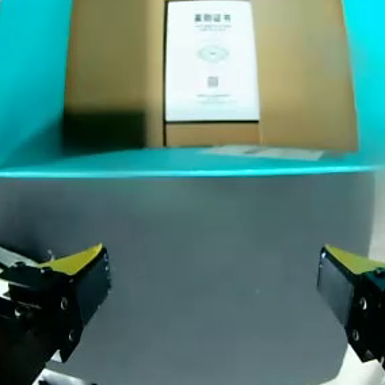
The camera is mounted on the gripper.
depth at the teal shoebox at x=21, y=61 ... 23.4 cm.
depth at the white printed sheet at x=211, y=61 ... 32.4 cm.
depth at the point at x=164, y=216 ... 36.0 cm.
depth at the point at x=384, y=22 ... 21.3 cm.
